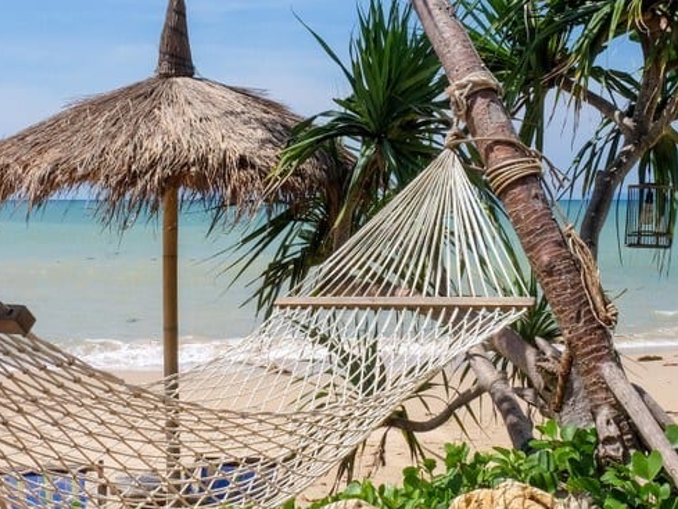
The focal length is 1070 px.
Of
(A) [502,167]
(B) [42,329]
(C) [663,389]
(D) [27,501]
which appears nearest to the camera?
(D) [27,501]

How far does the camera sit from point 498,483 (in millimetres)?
2107

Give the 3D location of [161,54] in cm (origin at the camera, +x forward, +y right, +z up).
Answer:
(389, -65, 73)

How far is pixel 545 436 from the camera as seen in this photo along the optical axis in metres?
2.38

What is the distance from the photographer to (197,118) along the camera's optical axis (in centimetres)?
351

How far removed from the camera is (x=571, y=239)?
86.5 inches

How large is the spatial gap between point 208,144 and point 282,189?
0.27 meters

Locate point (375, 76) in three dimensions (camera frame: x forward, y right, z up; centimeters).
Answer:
(293, 10, 48)

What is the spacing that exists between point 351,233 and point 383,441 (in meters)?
0.61

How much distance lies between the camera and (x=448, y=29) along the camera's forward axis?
2.32 m

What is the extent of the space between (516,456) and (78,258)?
16413 mm

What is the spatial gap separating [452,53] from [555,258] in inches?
19.6

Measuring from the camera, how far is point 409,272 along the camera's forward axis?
2.46 metres

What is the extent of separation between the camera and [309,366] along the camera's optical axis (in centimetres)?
246

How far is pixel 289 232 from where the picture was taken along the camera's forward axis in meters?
3.44

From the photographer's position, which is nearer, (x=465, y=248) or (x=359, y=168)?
(x=465, y=248)

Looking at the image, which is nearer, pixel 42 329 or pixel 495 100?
pixel 495 100

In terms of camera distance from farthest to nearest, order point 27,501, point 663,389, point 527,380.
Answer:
point 663,389 > point 527,380 > point 27,501

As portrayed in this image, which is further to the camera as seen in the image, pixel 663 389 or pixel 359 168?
pixel 663 389

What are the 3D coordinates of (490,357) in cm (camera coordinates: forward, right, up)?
(323, 45, -31)

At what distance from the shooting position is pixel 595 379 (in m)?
2.16

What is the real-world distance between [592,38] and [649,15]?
0.52 ft

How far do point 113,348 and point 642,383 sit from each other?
4.66m
